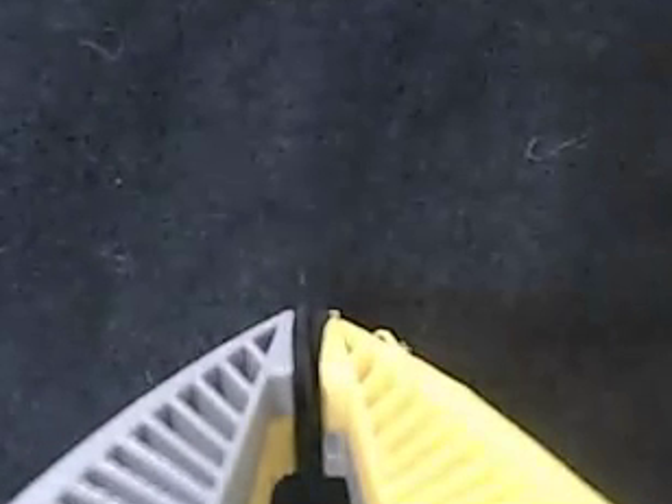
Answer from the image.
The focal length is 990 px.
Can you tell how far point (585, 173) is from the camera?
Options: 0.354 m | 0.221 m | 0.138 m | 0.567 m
0.138 m
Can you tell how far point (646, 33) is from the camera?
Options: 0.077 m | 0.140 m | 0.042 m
0.140 m
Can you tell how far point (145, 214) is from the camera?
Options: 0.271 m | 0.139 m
0.139 m
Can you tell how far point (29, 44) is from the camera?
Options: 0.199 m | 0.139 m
0.139 m
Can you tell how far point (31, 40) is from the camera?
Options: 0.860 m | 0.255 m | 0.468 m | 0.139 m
0.139 m
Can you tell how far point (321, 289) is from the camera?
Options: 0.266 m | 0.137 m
0.137 m
